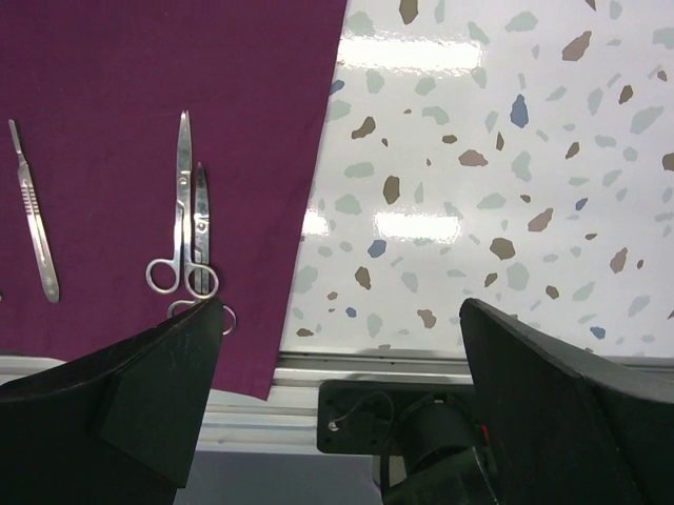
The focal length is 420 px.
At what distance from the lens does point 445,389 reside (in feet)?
1.148

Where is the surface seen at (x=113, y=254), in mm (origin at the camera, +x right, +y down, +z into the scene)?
(-176, -4, 312)

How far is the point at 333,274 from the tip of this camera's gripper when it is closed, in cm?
17.3

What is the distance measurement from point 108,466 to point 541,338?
9.9 centimetres

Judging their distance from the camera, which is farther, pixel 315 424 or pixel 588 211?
pixel 315 424

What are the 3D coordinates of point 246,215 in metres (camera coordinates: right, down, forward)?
(-0.072, -0.032, 0.304)

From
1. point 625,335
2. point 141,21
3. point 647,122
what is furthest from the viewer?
point 625,335

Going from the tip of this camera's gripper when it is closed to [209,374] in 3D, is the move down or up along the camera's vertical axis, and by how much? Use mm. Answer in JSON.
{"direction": "down", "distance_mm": 19}

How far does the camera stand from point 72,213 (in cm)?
30.2

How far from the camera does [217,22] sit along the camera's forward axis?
26.5 cm

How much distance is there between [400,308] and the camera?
33.2 cm

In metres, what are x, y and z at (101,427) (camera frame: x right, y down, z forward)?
(-0.045, 0.031, 0.075)

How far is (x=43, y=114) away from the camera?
0.920 feet

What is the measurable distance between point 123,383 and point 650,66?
1.165 ft

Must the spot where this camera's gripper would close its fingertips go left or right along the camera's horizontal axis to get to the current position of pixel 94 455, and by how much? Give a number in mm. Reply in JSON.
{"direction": "left", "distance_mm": 43}

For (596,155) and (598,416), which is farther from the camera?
(596,155)

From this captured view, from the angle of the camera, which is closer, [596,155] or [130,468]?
[130,468]

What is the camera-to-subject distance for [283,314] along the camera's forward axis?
0.330 meters

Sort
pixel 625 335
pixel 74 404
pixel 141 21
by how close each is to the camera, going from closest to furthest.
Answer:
pixel 74 404 → pixel 141 21 → pixel 625 335

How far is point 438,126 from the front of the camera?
28.9 cm

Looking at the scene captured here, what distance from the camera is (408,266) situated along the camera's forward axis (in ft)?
1.053

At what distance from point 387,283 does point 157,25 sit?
23.7cm

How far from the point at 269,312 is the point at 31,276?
0.608 ft

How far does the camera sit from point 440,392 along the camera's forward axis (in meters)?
0.349

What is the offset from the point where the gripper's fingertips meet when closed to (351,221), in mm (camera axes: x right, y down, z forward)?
(6, -46, 159)

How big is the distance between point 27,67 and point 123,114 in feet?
0.213
